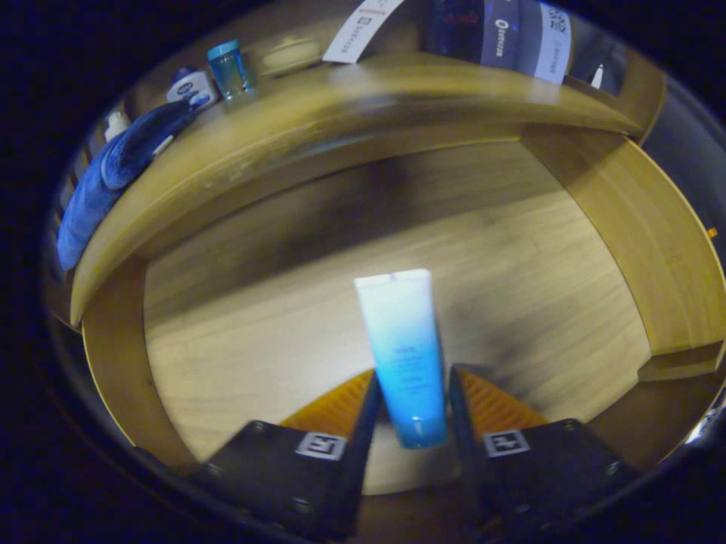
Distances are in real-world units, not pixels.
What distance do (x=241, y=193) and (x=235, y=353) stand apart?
6.56 inches

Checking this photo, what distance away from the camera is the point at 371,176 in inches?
8.50

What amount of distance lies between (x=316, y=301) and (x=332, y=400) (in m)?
0.091

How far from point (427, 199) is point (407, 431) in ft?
0.659

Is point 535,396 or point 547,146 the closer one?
point 535,396

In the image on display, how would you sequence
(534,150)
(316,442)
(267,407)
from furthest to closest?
(534,150), (267,407), (316,442)

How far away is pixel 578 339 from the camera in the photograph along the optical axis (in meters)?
0.130

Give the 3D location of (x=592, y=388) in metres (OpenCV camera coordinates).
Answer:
(0.178, 0.110, 0.111)

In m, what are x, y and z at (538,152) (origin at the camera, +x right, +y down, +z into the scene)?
(0.173, -0.151, 0.182)

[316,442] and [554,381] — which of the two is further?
[554,381]

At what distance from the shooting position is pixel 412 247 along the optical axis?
185 mm

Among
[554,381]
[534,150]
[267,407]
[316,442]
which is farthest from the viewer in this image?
[534,150]

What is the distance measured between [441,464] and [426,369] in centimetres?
10.6

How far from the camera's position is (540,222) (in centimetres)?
17.3

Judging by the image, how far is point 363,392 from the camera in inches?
4.67

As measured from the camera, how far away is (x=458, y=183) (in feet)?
0.658

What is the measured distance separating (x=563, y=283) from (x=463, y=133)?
18.9 cm

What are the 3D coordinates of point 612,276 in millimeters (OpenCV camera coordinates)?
(219, 2, 136)

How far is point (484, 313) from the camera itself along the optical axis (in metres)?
0.156

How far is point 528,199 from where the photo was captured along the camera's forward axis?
0.183 meters

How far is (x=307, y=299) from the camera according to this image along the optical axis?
18.7 cm

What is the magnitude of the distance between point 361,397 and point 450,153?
9.85 inches

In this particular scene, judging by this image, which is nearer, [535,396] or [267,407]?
[535,396]
